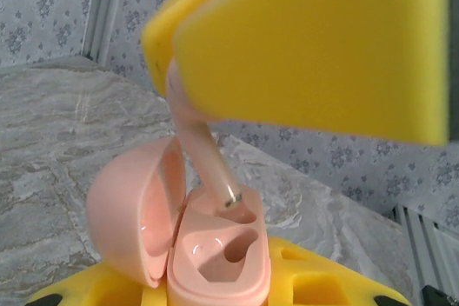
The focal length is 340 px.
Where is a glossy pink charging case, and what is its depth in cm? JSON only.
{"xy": [140, 210], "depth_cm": 5.9}
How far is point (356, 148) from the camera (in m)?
0.657
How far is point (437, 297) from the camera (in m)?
0.446
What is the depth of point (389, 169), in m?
0.646
